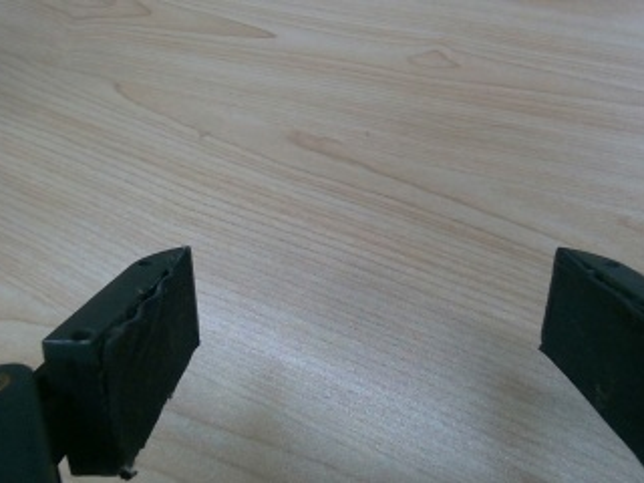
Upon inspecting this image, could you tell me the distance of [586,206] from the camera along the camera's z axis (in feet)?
0.456

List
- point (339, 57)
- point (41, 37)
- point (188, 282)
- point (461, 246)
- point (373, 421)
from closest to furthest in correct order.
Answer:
1. point (188, 282)
2. point (373, 421)
3. point (461, 246)
4. point (339, 57)
5. point (41, 37)

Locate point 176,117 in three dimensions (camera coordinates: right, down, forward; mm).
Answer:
(-60, -51, 182)

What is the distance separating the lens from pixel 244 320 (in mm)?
135

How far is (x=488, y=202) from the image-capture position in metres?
0.144

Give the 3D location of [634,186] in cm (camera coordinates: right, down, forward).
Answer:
(10.3, -1.8, 14.1)

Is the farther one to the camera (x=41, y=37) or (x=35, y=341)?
(x=41, y=37)

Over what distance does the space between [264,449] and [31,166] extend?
14.7 centimetres

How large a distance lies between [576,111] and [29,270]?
0.671ft

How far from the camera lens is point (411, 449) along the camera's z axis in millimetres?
112

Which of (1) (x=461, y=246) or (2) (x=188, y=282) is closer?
(2) (x=188, y=282)

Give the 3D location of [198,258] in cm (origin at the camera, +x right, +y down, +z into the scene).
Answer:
(-4.1, 0.6, 14.8)

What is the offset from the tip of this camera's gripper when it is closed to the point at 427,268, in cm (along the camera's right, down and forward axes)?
(2.1, 0.2, 2.3)

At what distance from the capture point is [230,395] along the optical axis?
0.124m

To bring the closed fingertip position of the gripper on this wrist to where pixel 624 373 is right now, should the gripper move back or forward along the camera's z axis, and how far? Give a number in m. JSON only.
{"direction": "back", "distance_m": 0.041}

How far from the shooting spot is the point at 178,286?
8.6 cm

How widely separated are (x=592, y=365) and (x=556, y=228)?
0.068 meters

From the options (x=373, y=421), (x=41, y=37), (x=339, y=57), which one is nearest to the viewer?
(x=373, y=421)

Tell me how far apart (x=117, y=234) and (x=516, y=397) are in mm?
138

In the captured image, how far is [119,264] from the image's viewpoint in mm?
150

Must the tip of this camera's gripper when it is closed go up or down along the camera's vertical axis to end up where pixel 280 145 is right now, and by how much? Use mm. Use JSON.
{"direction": "up", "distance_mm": 43}

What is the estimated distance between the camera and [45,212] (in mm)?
166

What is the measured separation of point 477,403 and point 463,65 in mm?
132

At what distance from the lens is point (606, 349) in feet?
0.247

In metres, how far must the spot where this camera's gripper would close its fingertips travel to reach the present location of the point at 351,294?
0.025

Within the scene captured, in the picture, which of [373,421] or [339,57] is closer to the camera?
[373,421]

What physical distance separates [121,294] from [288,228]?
7.9 cm
